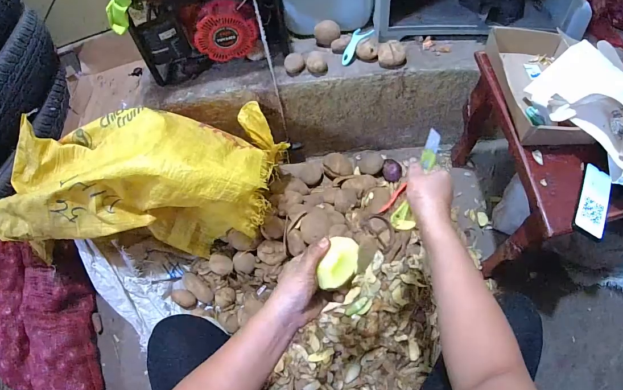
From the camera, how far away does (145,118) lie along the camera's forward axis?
69.7cm

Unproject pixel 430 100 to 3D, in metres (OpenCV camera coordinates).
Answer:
(0.320, -0.250, 0.879)

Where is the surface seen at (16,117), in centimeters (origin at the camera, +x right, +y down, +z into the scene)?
(-85.4, -19.4, 72.1)

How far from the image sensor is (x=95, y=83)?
1.13 metres

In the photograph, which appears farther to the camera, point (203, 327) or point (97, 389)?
point (97, 389)

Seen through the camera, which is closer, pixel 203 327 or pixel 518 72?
pixel 203 327

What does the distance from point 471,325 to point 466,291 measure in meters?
0.04

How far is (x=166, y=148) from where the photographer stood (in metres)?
0.64

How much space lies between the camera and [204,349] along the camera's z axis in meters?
0.47

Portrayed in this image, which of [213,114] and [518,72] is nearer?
[518,72]

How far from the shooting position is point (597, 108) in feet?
1.59

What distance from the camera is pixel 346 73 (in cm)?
80.3

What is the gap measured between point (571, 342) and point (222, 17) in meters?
1.25

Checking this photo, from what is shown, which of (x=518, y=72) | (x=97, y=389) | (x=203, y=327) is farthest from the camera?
(x=97, y=389)

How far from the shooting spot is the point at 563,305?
0.78 metres

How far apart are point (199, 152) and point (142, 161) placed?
0.399 feet

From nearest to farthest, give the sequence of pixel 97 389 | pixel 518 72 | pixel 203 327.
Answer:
pixel 203 327
pixel 518 72
pixel 97 389

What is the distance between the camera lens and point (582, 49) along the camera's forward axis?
0.59 m

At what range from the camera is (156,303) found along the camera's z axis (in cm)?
82.6

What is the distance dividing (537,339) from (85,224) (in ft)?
3.79

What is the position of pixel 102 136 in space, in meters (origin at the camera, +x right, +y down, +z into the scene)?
(-0.515, -0.133, 0.740)

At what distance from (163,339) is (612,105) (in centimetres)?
88.4

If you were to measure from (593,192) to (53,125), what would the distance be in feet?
4.65
